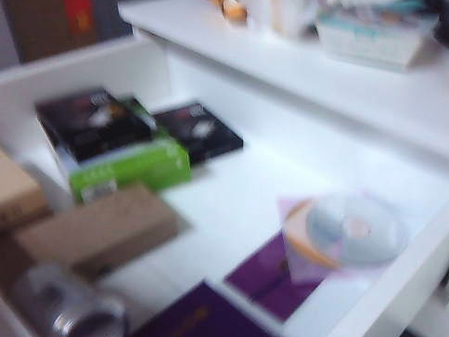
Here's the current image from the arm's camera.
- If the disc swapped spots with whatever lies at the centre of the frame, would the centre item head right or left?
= right
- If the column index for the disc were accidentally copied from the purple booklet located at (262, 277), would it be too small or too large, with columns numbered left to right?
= too small
